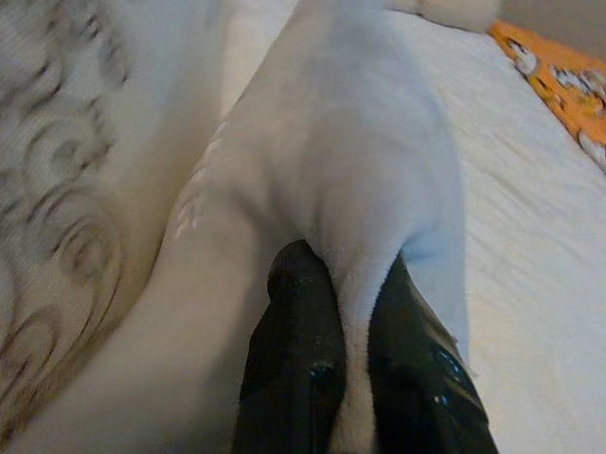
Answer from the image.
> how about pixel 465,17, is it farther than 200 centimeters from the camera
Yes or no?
No
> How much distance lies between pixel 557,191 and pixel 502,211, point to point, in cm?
16.2 centimeters
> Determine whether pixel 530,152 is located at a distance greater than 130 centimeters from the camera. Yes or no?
No
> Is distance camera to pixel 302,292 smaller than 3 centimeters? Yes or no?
No
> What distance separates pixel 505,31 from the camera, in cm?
100.8 centimeters
